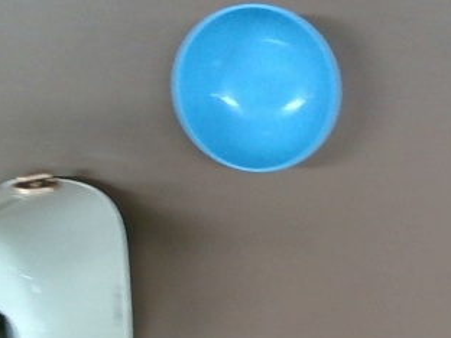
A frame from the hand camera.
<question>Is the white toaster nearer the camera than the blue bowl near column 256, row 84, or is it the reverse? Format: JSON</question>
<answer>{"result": "white toaster"}</answer>
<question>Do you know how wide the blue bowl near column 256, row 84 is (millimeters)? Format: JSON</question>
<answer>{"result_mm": 139}</answer>
